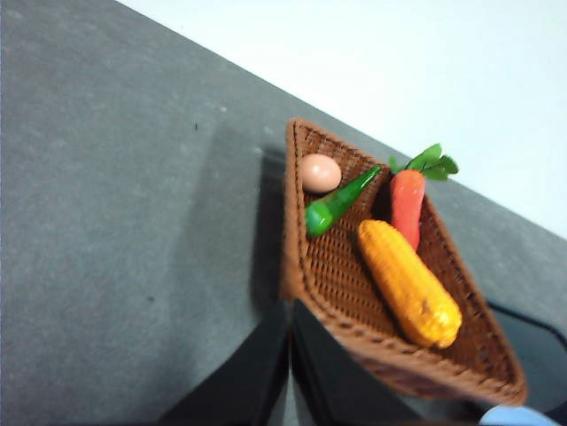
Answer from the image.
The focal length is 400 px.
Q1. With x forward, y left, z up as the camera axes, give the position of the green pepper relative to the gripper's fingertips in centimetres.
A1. (24.2, -3.1, 3.2)

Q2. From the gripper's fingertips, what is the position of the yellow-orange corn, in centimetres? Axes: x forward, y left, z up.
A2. (19.8, -10.9, -5.1)

